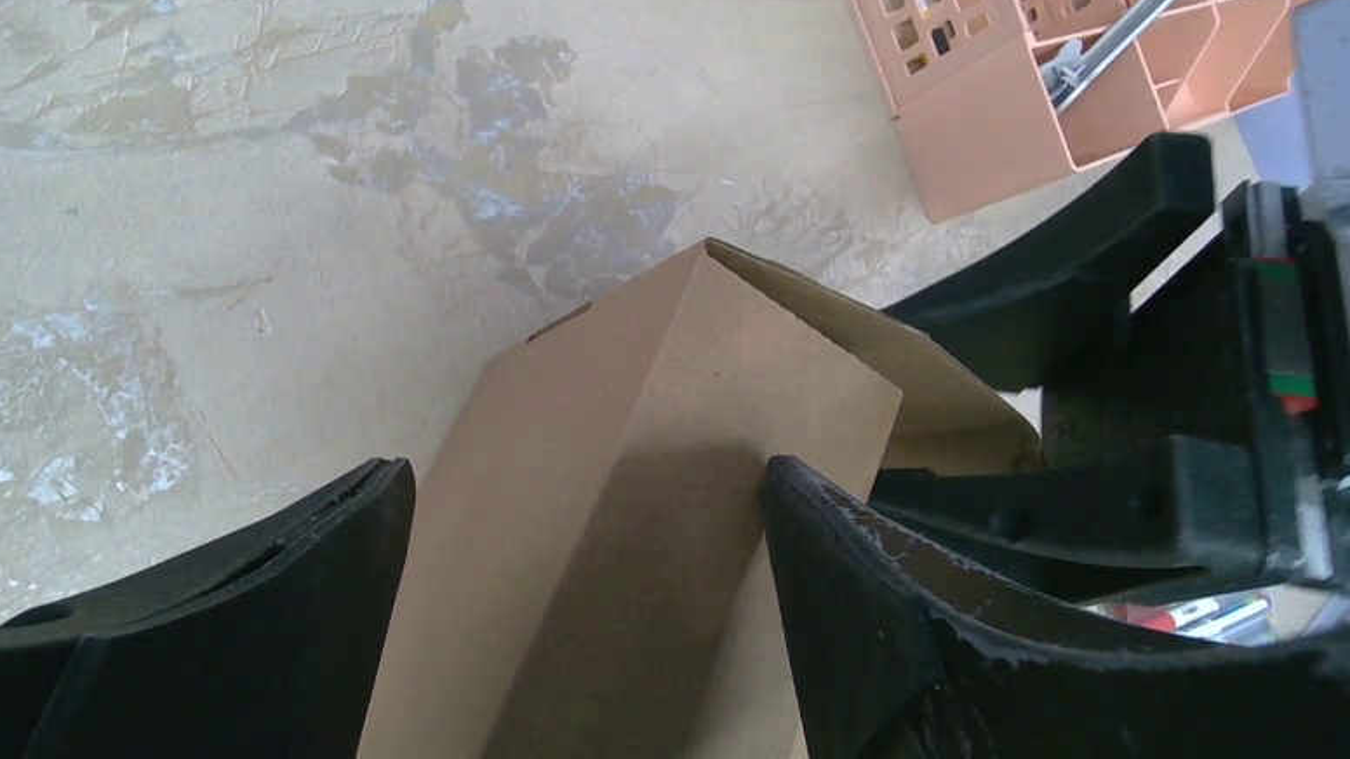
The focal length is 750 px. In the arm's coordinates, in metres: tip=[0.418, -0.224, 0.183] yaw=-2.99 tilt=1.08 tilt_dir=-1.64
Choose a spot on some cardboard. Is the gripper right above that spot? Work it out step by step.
Cardboard: pixel (583, 638)
Going straight down, the gripper lands at: (584, 474)
Gap right in the picture ≈ -0.004 m
Gap up in the picture ≈ -0.029 m
Picture right, in the arm's axes = (cos(yaw), sin(yaw)) = (cos(-2.99), sin(-2.99)) = (-0.989, -0.151)
Picture up, in the arm's axes = (-sin(yaw), cos(yaw)) = (0.151, -0.989)
Move = gap right × picture right + gap up × picture up = -0.004 × (-0.989, -0.151) + (-0.029) × (0.151, -0.989) = (0.000, 0.029) m
New position = tip + move = (0.418, -0.224) + (0.000, 0.029) = (0.418, -0.195) m
Length of the move = √(0.000² + 0.029²) = 0.029 m
Lined up (within 0.02 m)? 0.029 ≥ 0.02, so no
